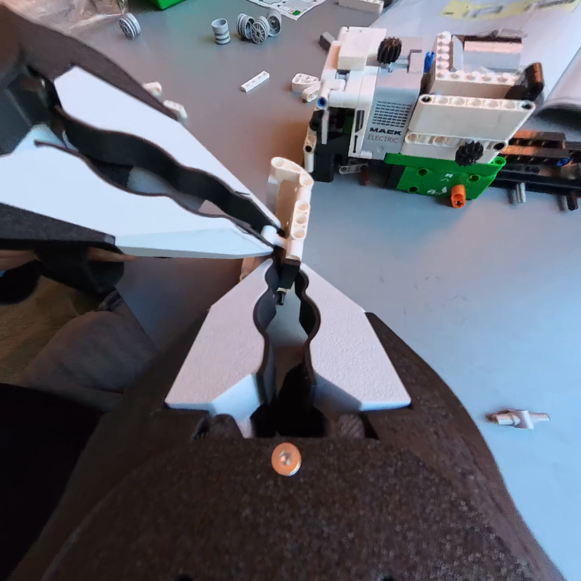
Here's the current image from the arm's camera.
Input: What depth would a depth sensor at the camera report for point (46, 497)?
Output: 0.164 m
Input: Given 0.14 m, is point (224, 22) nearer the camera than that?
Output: no
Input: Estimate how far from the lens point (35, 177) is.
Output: 0.084 m
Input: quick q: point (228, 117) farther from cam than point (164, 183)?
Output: yes
